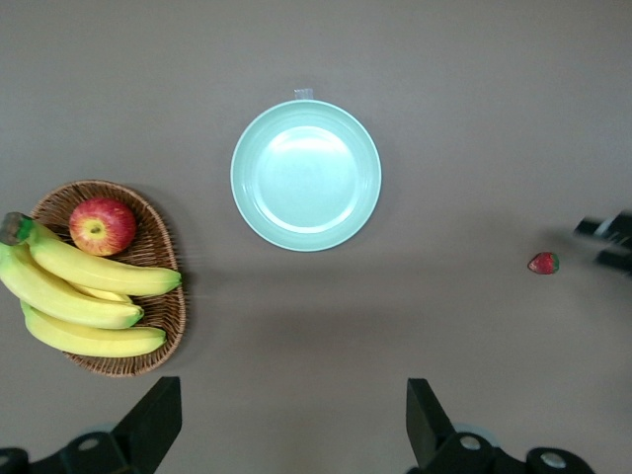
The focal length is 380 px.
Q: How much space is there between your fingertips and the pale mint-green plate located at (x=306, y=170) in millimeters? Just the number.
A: 388
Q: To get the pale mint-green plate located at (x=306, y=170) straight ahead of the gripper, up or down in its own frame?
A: up
